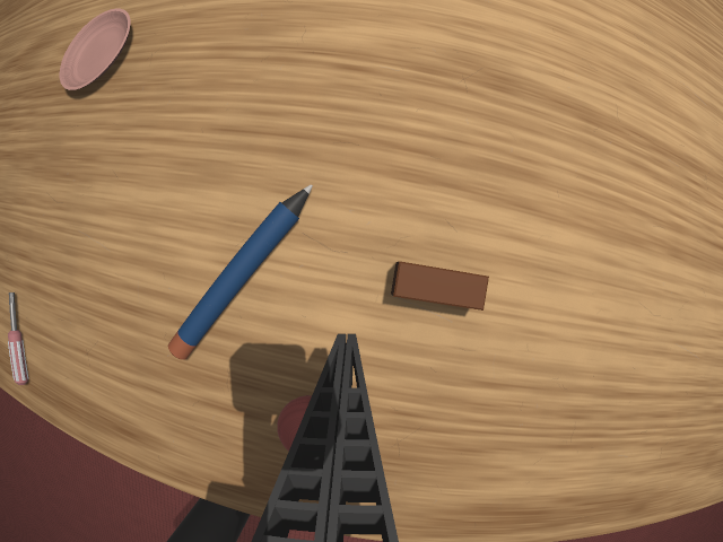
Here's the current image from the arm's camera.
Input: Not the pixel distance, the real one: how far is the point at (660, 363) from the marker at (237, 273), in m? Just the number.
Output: 0.327
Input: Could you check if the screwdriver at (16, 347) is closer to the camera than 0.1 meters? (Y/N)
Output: N
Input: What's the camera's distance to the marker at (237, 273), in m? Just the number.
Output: 0.203
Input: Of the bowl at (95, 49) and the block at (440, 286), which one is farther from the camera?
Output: bowl
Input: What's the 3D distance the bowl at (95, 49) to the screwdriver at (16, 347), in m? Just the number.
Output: 0.290
